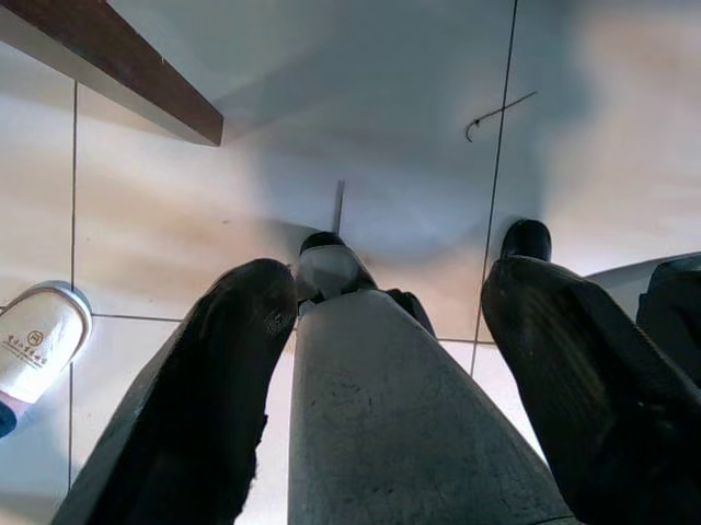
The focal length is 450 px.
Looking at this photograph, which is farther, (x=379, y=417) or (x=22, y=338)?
(x=22, y=338)

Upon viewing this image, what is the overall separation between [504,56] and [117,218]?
0.573 meters

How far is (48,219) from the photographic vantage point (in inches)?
22.99

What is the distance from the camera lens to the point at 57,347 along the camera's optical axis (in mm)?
589

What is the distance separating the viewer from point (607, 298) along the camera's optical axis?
0.073 m

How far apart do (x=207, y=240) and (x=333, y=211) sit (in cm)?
17.8

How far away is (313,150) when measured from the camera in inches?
24.01

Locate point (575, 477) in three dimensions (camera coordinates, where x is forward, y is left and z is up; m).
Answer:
(0.071, -0.035, -0.034)

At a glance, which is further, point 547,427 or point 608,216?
point 608,216

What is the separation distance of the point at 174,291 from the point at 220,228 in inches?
4.36

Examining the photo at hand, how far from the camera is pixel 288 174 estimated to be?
0.610m

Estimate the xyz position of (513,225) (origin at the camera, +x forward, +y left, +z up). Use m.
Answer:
(0.626, -0.217, 0.054)

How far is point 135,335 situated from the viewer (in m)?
0.626

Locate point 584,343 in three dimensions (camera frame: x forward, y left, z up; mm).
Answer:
(68, -34, -12)

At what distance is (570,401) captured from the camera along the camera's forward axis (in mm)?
70

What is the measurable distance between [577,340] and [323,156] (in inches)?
22.49

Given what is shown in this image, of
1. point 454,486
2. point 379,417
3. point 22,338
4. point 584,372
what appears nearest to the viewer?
point 584,372

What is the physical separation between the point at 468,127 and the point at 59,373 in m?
0.675

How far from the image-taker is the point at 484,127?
615 millimetres

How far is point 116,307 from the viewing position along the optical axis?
62.1 centimetres

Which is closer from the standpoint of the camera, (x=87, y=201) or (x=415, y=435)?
(x=415, y=435)

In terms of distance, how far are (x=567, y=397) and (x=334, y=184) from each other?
0.564 metres

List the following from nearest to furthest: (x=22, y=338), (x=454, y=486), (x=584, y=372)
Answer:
(x=584, y=372) → (x=454, y=486) → (x=22, y=338)
